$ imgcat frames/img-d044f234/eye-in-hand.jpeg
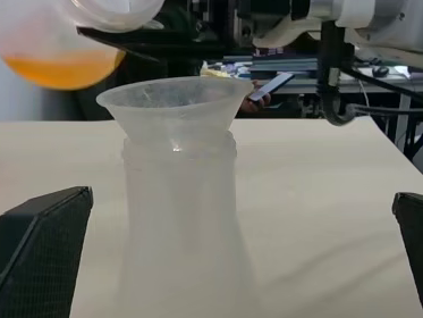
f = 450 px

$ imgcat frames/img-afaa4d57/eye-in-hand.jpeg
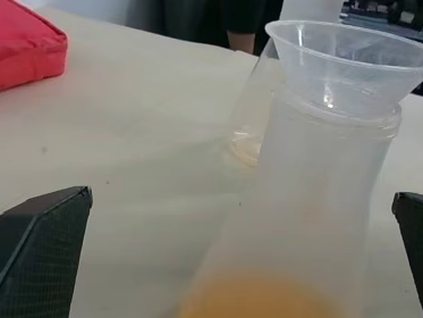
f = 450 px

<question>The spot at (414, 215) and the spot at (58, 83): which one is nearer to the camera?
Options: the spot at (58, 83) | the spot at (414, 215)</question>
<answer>the spot at (414, 215)</answer>
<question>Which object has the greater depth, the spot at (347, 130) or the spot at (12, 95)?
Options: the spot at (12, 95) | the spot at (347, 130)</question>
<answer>the spot at (12, 95)</answer>
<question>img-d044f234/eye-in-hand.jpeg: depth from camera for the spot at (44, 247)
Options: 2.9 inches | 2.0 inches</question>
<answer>2.9 inches</answer>
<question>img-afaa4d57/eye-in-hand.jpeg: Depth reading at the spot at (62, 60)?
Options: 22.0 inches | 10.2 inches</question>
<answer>22.0 inches</answer>
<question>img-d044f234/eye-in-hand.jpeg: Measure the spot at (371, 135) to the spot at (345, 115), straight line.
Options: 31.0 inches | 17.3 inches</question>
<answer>17.3 inches</answer>
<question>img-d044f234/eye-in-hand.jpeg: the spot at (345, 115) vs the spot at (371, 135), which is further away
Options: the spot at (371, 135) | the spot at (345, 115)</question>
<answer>the spot at (371, 135)</answer>
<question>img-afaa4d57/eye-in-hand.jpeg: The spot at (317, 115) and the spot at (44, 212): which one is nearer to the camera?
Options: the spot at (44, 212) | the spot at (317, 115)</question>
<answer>the spot at (44, 212)</answer>
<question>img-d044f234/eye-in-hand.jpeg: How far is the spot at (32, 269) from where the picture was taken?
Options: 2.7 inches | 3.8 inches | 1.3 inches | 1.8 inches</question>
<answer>2.7 inches</answer>
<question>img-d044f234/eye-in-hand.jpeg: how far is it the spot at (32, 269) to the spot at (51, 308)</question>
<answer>0.4 inches.</answer>
